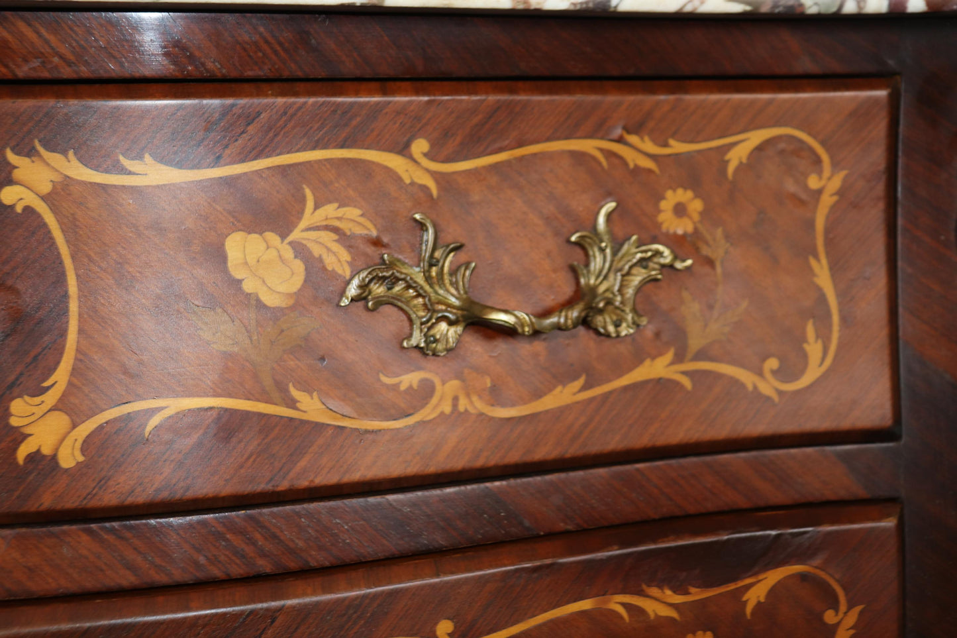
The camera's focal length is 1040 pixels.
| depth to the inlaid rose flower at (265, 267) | 44 cm |
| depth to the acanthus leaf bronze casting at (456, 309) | 45 cm |
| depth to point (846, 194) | 50 cm |
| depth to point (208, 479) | 44 cm |
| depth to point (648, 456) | 49 cm |
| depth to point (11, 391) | 42 cm |
